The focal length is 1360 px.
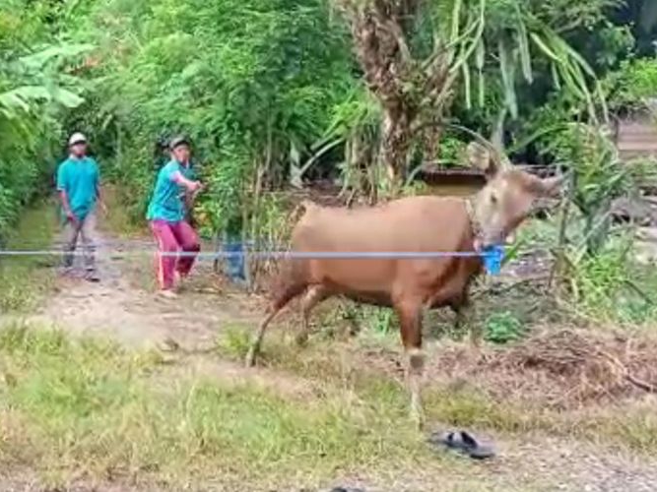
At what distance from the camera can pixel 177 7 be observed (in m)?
14.4

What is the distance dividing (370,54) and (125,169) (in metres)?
12.7

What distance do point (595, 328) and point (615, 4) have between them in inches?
211

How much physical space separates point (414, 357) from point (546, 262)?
3.24m

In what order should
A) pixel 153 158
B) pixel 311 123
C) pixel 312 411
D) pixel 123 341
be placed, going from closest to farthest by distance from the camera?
pixel 312 411
pixel 123 341
pixel 311 123
pixel 153 158

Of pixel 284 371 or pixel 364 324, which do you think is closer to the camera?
pixel 284 371

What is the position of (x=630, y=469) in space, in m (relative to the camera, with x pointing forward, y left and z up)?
(7.20, -1.60, -1.18)

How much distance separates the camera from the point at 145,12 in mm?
18045

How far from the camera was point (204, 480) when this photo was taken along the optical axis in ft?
21.5

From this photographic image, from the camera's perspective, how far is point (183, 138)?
13981 mm

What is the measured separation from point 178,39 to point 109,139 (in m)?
11.2

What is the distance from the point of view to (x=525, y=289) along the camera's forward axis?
1068 cm

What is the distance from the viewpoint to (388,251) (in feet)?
27.2

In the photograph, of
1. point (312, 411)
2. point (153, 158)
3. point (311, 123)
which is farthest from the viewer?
point (153, 158)

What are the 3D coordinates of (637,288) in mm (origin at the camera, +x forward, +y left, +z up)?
(10432, -2366, -328)

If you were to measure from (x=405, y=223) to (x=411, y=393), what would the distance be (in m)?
1.07

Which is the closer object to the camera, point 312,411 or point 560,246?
point 312,411

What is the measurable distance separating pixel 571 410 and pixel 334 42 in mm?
6309

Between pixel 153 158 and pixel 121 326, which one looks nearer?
pixel 121 326

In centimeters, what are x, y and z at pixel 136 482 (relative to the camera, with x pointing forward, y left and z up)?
(655, 93, -114)

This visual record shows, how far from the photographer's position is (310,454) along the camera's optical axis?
7.02m

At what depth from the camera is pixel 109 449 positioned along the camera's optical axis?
6.84m

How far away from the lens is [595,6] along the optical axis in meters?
12.0
